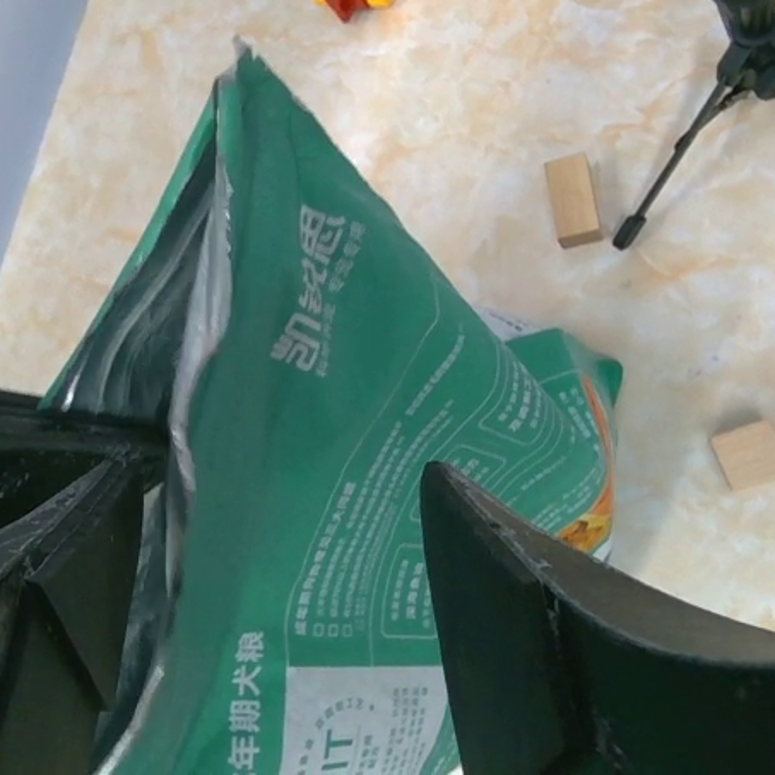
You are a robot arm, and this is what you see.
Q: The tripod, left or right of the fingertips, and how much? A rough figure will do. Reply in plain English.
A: With respect to the gripper tips, the lateral displacement of the tripod is 9 in to the right.
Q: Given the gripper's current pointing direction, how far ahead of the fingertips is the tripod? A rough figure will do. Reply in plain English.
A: Along the tool axis, the tripod sits beyond the tool tip by 11 in.
